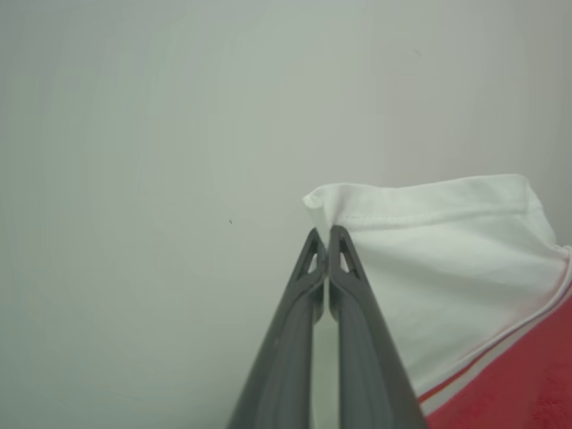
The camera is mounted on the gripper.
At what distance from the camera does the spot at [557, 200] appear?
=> 743 millimetres.
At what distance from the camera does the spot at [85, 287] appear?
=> 512 millimetres.
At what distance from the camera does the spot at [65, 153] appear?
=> 467 millimetres.
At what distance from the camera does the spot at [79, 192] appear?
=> 488 millimetres.
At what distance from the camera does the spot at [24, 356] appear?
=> 506 millimetres.
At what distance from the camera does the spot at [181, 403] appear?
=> 577 millimetres.
